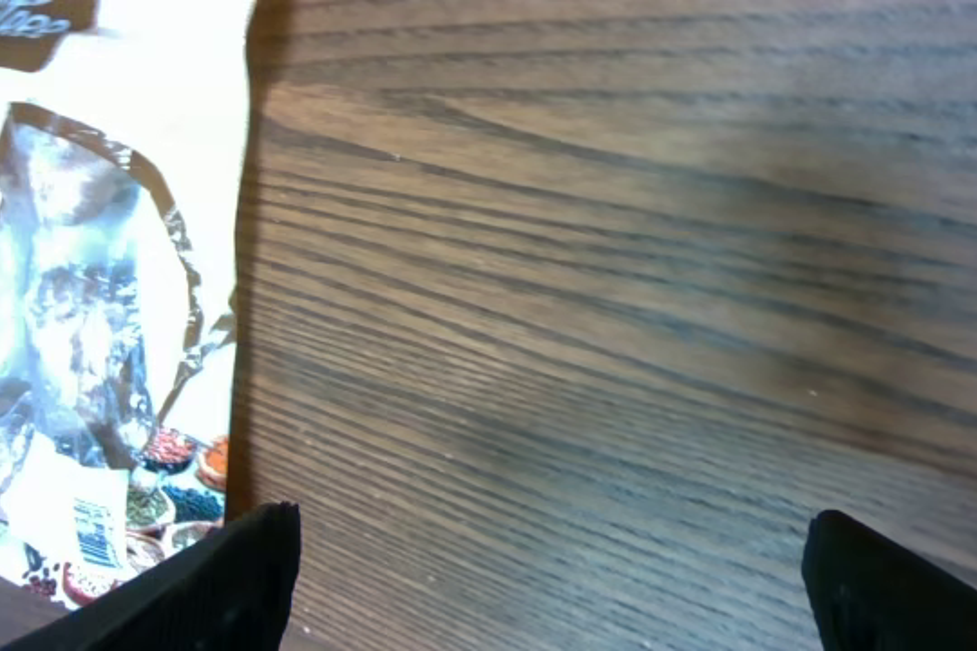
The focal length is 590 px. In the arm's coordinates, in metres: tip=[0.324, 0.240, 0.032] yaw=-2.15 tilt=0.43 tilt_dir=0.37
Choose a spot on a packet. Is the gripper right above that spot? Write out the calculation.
Packet: at (113, 91)
Spot straight below the gripper: (619, 448)
Offset right in the image ≈ -0.138 m
Offset up in the image ≈ 0.084 m
Image right, in the arm's axes = (cos(yaw), sin(yaw)) = (cos(-2.15), sin(-2.15)) = (-0.547, -0.837)
Image up, in the arm's axes = (-sin(yaw), cos(yaw)) = (0.837, -0.547)
Move = offset right × image right + offset up × image up = -0.138 × (-0.547, -0.837) + 0.084 × (0.837, -0.547) = (0.146, 0.070) m
Target = tip + move = (0.324, 0.240) + (0.146, 0.070) = (0.470, 0.310) m
Length of the move = √(0.146² + 0.070²) = 0.162 m
Lined up (within 0.02 m)? 0.162 ≥ 0.02, so no
